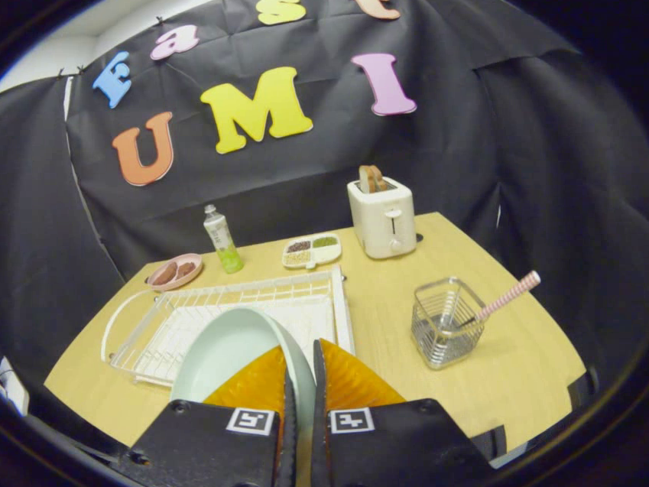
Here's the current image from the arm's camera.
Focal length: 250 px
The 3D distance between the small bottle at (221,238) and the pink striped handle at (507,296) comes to 64 centimetres.
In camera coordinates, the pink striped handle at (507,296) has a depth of 21 centimetres.
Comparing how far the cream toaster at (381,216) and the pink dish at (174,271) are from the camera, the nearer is the cream toaster.
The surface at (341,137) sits 75 centimetres from the camera.
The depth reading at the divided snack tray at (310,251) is 69 centimetres.
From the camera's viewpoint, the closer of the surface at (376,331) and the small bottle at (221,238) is the surface at (376,331).
